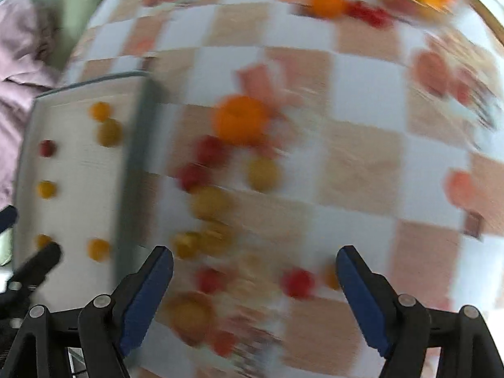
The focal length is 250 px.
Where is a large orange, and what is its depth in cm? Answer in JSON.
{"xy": [240, 118], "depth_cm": 16.8}
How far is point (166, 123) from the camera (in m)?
0.214
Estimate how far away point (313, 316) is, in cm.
16.4
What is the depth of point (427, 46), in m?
0.170
